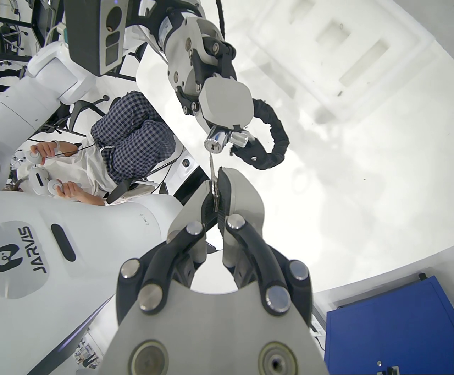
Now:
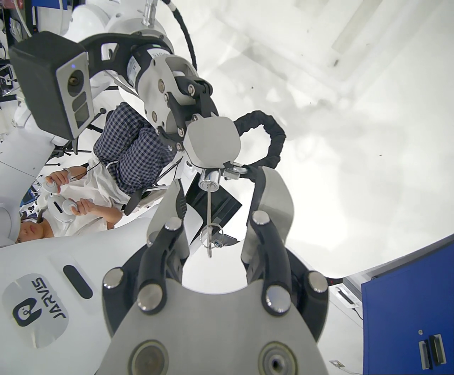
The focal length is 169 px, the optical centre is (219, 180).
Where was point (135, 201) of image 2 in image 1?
[121, 191]
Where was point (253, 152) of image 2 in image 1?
hidden
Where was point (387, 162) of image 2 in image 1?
[370, 185]
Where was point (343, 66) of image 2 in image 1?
[345, 98]
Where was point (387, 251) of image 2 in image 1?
[361, 269]
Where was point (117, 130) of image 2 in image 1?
[121, 115]
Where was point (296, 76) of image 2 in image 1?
[304, 99]
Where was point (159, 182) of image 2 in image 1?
[148, 177]
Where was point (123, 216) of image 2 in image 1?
[105, 203]
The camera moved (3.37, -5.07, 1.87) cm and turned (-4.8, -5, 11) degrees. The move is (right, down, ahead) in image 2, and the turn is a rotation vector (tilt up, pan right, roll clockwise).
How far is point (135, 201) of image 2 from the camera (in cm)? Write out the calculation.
In image 1: (121, 191)
Lens distortion: small
Without the rotation = (121, 191) rotated by (4.8, 5, -11) degrees = (143, 193)
Shift in x = 143 - 135 = 8 px, too small to triangulate
Depth ≈ 92.5 cm
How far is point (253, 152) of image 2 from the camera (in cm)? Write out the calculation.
In image 1: hidden, so can't triangulate
Depth ≈ 45.9 cm
